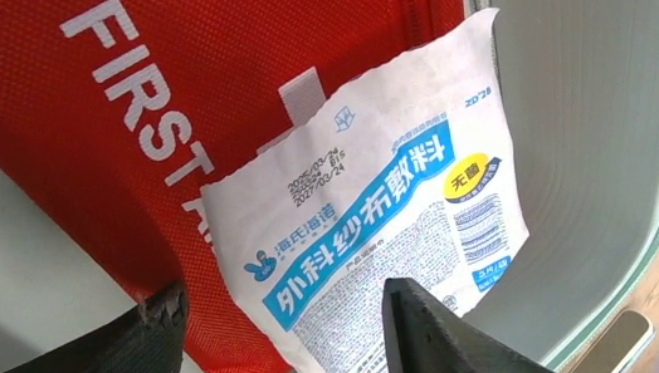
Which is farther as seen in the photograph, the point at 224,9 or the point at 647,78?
the point at 647,78

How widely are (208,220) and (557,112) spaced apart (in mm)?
125

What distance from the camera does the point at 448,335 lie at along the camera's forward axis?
0.346ft

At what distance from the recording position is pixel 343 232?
0.496 feet

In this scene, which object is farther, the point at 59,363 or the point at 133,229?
the point at 133,229

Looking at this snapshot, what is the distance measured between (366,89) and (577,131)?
87 millimetres

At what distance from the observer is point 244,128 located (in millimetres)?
137

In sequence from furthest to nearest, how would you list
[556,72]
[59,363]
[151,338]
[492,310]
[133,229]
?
[492,310]
[556,72]
[133,229]
[151,338]
[59,363]

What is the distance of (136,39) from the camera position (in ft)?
0.364

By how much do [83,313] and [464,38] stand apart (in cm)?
13.4

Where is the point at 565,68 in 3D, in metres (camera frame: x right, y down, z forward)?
(0.075, -0.037, 0.173)

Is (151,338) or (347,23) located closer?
(151,338)

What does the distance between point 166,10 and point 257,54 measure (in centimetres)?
2.5

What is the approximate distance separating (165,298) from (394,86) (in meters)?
0.079

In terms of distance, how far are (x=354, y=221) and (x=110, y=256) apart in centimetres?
6.5

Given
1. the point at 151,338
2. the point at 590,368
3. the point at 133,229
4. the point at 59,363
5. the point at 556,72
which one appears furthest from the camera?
the point at 590,368

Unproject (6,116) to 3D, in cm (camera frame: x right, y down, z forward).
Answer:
(-6.4, -1.4, 10.6)

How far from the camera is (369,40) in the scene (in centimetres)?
14.5

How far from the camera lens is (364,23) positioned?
141mm

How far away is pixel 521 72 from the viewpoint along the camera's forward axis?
191 mm

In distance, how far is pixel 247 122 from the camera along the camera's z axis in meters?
0.136

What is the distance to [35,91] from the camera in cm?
10.6

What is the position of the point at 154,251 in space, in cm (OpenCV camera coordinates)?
(-4.6, 1.7, 14.1)
